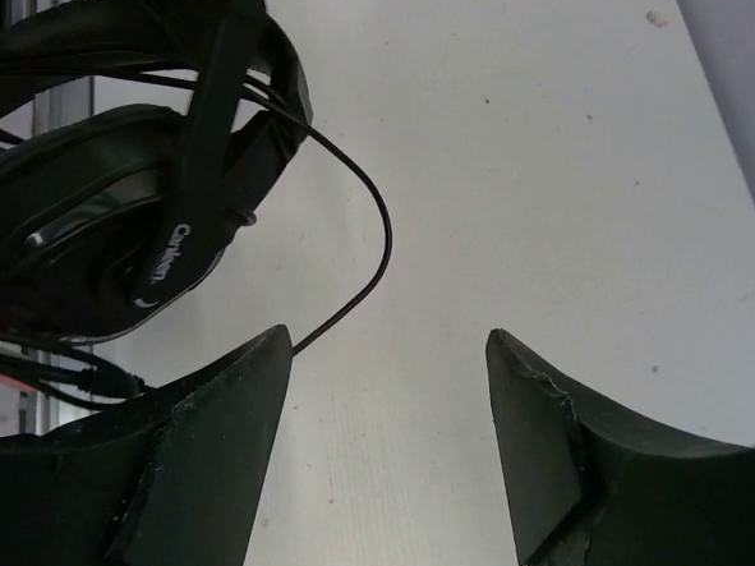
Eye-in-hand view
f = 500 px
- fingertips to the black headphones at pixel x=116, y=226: 9.4 cm
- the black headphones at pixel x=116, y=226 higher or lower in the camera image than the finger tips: higher
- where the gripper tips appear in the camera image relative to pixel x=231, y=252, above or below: below
